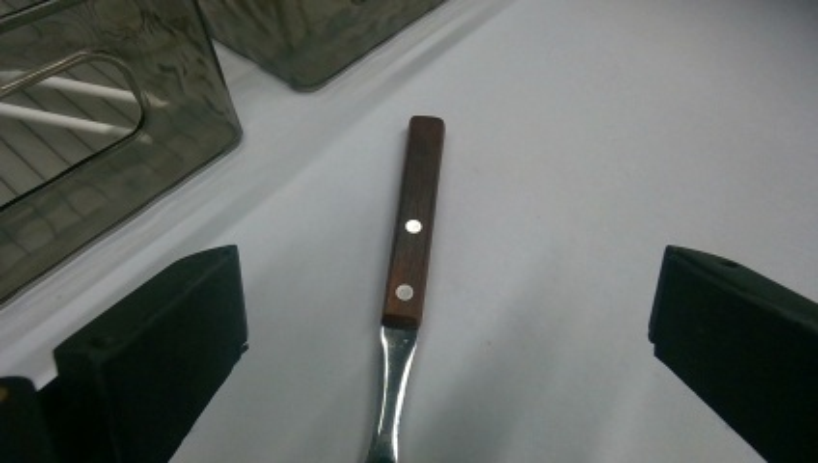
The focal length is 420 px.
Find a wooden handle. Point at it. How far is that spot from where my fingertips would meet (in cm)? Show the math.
Where the fingertips would meet: pixel (444, 259), depth ≈ 11.4 cm
Wooden handle: pixel (427, 130), depth ≈ 18.3 cm
Forward = object depth − fingertip depth = 18.3 − 11.4 = 6.9 cm
Right of the fingertips ≈ -0.2 cm
Down from the fingertips ≈ -5.2 cm
Total distance = √(forward² + right² + down²) = √(6.9² + (-0.2)² + (-5.2)²) = 8.6 cm
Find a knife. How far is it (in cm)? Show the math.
Pixel: (402, 315)
Edge pixels: (385, 287), (424, 292)
Apparent size = √((424 − 385)² + (292 − 287)²) = 39 px
Actual size ≈ 1.3 cm
Depth = focal length × actual size / apparent size = 420 × 1.3 / 39 = 14.0 cm
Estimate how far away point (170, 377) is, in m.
0.06
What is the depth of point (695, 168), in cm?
19.5
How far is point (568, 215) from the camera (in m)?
0.18
